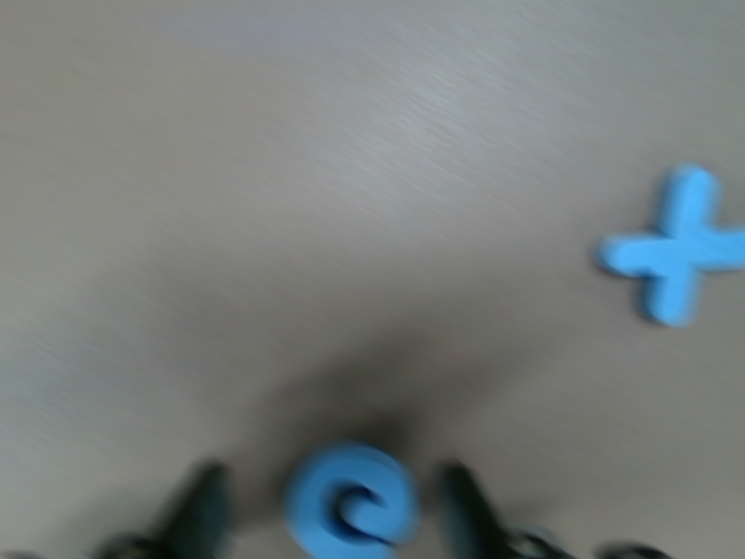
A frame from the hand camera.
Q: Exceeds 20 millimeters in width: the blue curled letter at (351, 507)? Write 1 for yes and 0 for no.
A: 1
